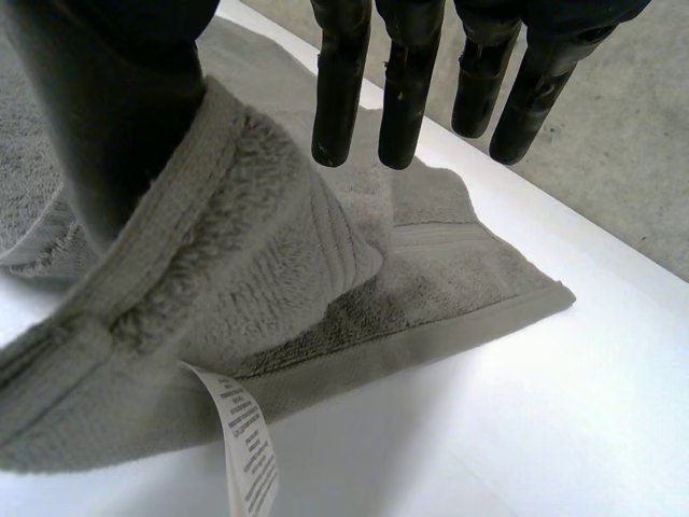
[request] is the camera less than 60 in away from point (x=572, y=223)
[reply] yes
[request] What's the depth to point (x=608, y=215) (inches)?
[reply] 23.4
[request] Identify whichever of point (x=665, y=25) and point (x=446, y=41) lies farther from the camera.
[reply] point (x=446, y=41)
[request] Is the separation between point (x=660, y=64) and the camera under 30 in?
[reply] yes
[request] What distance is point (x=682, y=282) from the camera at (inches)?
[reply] 21.4
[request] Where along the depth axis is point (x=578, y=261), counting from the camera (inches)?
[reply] 18.9
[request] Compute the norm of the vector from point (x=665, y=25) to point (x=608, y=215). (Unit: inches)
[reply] 9.4
